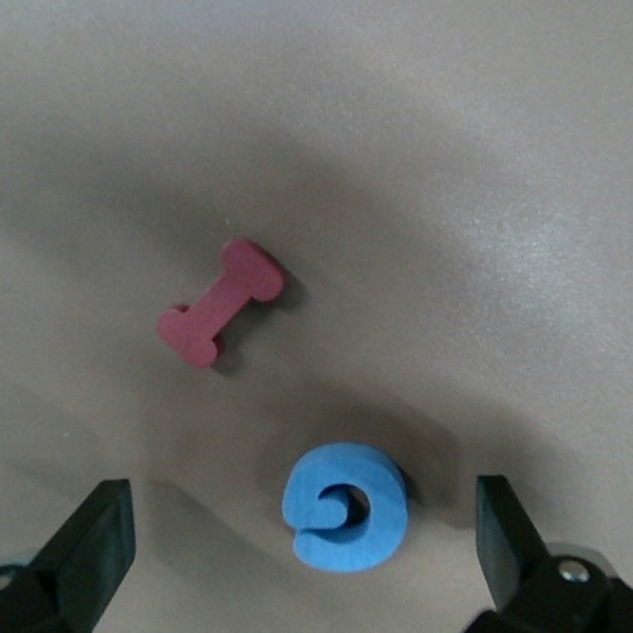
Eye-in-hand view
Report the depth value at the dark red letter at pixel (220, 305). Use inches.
5.6 in
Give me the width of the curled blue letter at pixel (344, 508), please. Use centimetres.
3.1 cm
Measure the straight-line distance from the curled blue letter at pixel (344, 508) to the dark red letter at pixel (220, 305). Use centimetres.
6.0 cm
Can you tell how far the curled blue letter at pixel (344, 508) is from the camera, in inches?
5.8 in
